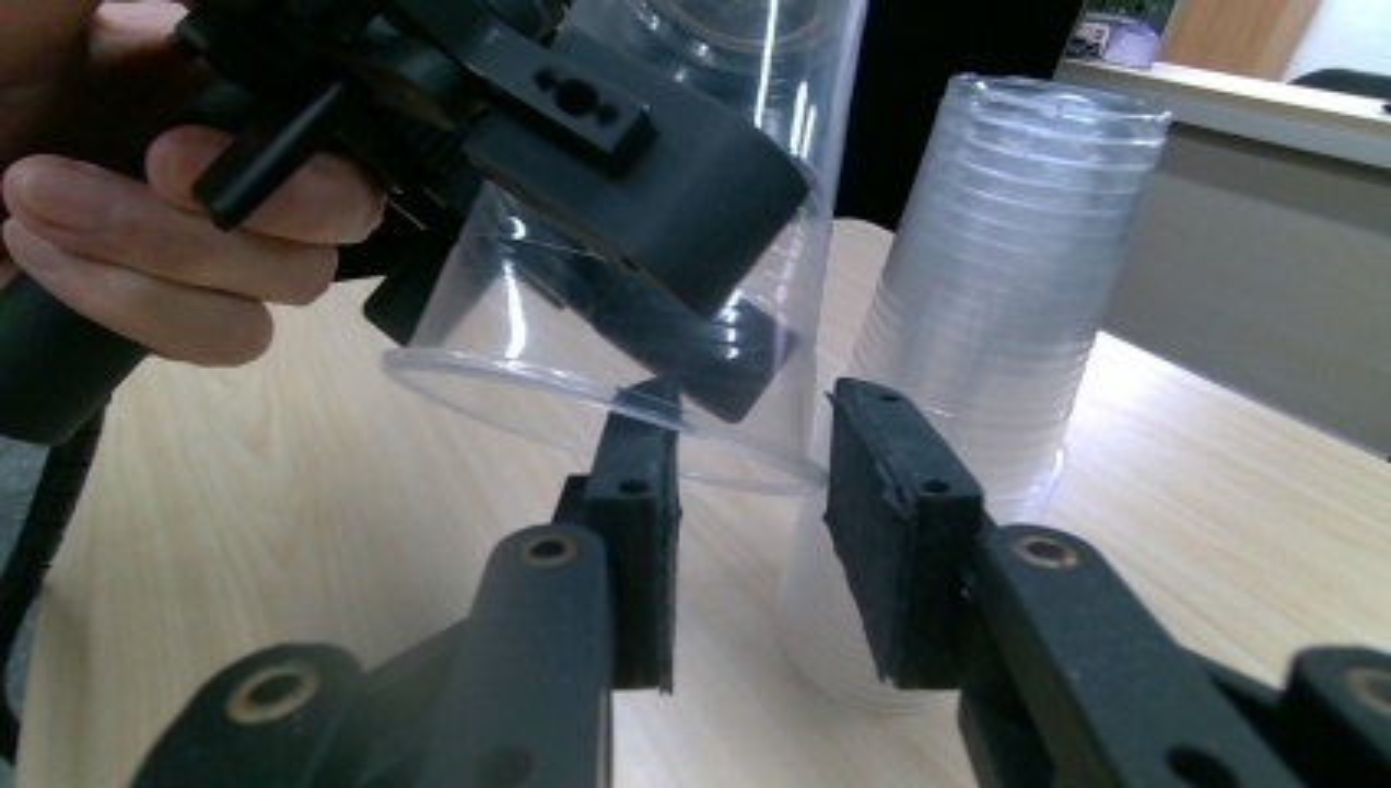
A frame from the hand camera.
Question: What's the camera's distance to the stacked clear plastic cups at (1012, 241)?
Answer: Somewhere near 16.5 cm.

